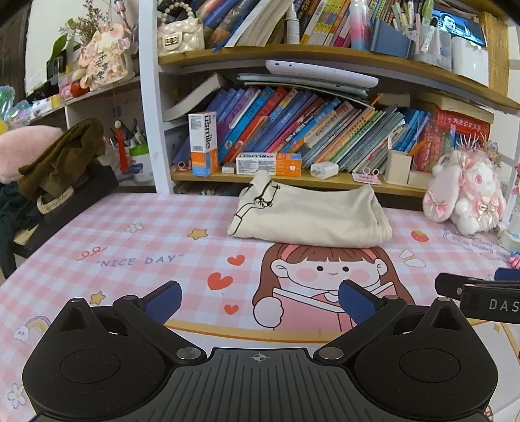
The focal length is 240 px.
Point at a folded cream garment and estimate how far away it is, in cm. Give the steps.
Pixel: (309, 216)
Endpoints: (237, 202), (388, 221)
Size in pixels = √((388 − 237)² + (221 − 202)²) = 152 px
Actual size ≈ 24.0 cm
Depth = focal length × actual size ÷ size in pixels = 240 × 24.0 ÷ 152 = 37.9 cm
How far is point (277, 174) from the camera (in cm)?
52.5
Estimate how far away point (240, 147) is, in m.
0.56
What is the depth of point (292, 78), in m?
0.43
